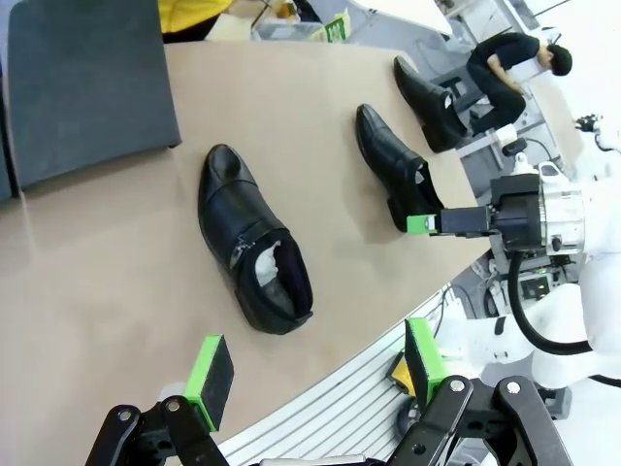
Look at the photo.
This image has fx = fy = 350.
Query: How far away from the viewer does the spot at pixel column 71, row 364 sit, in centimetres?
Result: 33.6 cm from the camera.
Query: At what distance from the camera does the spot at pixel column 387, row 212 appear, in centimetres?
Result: Roughly 67.9 cm from the viewpoint.
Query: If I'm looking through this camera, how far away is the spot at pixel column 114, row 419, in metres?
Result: Estimated at 0.083 m.
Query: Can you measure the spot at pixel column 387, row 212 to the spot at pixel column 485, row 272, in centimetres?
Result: I get 207.2 cm.
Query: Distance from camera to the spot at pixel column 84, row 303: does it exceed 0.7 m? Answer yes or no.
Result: no
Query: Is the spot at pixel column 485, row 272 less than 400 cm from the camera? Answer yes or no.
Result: yes
